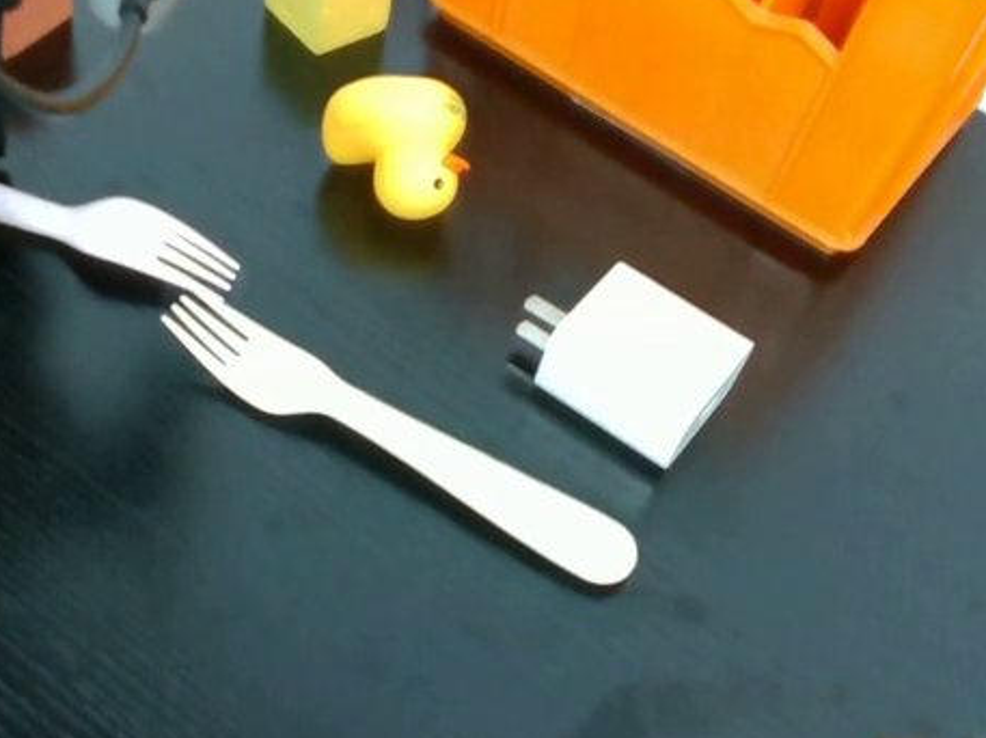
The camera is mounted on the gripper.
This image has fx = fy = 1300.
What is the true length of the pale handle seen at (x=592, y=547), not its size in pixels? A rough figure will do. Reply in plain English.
Estimated 4 inches.
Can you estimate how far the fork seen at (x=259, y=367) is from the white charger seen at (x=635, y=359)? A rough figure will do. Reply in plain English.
I get 5 inches.
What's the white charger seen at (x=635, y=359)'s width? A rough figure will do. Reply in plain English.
Close to 3 inches.
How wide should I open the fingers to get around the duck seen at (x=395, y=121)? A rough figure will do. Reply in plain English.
About 2 inches.
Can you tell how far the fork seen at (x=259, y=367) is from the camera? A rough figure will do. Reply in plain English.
Approximately 16 inches.
